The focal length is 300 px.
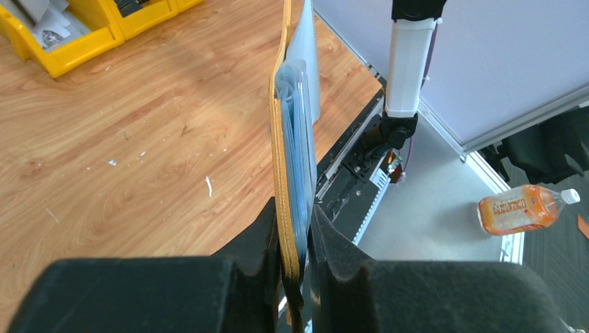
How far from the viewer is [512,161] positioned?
2.020 metres

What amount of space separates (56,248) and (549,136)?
114.20 inches

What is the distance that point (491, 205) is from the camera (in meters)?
0.763

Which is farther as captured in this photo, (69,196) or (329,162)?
(329,162)

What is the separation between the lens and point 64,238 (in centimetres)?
35.9

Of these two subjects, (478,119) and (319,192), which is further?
(478,119)

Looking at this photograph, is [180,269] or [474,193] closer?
[180,269]

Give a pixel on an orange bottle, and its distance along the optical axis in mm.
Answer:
(521, 210), 695 mm

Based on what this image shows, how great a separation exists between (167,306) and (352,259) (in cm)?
5.8

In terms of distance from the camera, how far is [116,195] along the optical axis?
1.322 ft

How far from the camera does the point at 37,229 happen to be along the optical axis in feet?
1.147

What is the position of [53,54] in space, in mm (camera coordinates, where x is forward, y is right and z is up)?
(387, -323, 151)

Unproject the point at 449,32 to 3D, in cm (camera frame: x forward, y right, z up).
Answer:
(73.3, 37.0, 33.9)

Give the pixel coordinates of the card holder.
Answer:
(288, 159)

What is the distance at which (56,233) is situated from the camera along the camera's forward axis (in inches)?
14.06

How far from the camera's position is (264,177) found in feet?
1.729

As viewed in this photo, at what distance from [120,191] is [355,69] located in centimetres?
61.6

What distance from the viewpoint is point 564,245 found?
2.744 meters

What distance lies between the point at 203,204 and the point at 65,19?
1.084 ft
